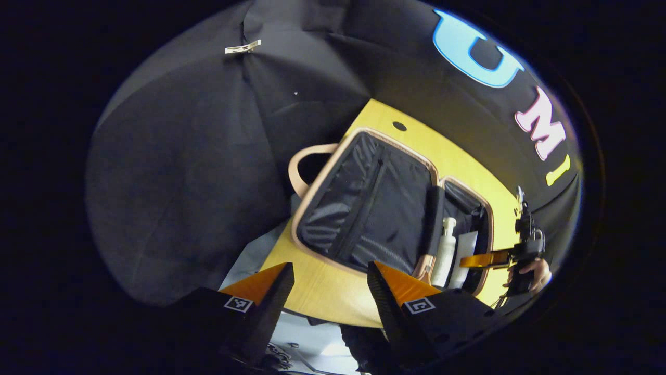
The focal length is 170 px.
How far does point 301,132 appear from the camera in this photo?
0.63 metres

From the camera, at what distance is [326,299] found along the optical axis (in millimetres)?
218

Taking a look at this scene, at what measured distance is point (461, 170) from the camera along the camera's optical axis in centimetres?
51.2

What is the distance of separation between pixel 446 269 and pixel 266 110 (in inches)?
26.49

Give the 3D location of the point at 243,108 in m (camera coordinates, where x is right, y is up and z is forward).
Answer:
(-0.260, 0.261, 0.365)

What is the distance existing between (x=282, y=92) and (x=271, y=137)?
0.19 m

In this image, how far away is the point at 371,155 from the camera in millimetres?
340

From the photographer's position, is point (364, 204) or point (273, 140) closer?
point (364, 204)

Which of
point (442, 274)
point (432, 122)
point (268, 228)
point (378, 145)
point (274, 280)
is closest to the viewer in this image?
point (274, 280)

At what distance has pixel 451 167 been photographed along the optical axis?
1.639 feet

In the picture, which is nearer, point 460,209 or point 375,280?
point 375,280

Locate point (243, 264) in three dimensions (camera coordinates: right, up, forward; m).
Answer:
(-0.566, -0.510, 0.820)

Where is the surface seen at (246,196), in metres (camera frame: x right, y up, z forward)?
(-0.330, -0.021, 0.555)

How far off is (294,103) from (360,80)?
10.28 inches

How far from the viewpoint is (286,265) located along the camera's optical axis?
0.13 m

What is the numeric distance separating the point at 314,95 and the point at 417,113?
1.304ft

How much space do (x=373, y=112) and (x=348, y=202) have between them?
0.46m

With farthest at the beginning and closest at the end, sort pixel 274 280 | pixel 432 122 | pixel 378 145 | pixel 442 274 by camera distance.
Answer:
pixel 432 122
pixel 378 145
pixel 442 274
pixel 274 280

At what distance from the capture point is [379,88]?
500 millimetres

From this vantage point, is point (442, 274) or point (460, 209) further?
point (460, 209)

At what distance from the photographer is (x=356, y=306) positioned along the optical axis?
219 millimetres

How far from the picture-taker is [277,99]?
1.453 ft

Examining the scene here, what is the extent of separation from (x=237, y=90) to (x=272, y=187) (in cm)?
44.6
